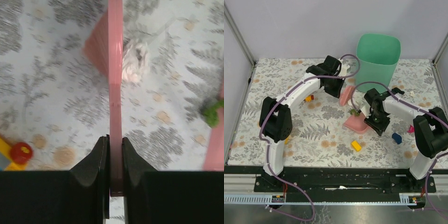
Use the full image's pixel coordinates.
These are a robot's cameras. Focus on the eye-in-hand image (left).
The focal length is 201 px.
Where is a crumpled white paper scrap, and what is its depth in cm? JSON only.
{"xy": [136, 61], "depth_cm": 22.2}
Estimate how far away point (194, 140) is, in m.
0.264
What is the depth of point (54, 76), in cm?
24.3
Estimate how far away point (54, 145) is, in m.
0.269
